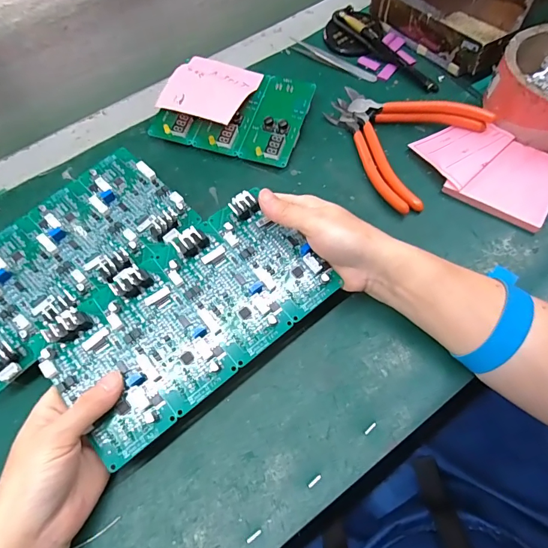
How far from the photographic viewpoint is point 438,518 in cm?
38.1

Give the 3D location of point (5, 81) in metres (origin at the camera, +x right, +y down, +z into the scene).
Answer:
(-0.325, -0.233, 0.473)

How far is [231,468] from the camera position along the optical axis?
0.869 ft

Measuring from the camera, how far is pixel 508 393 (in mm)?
267

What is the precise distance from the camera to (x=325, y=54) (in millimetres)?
451

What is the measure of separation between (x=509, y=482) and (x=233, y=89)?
51.1 centimetres

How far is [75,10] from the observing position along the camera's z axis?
540 mm

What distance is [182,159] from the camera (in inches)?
15.55

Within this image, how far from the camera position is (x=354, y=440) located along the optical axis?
0.884 ft

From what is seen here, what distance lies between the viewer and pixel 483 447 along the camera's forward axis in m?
0.48

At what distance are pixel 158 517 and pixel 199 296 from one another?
14.6cm

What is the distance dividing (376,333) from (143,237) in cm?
20.4

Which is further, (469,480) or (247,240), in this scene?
(469,480)

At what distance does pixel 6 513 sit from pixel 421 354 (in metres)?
0.28

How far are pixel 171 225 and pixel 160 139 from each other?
5.22 inches

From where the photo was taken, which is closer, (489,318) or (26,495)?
(26,495)

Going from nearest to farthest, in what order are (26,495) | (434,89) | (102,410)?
(26,495) < (102,410) < (434,89)

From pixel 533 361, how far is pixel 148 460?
262mm

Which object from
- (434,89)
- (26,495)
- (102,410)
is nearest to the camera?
(26,495)

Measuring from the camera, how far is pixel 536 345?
24.5 centimetres

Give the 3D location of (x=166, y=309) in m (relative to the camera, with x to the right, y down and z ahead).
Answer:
(-0.076, 0.025, 0.279)

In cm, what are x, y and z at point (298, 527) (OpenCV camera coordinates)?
(1.5, 15.9, 24.6)

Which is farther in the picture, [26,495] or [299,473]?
[299,473]
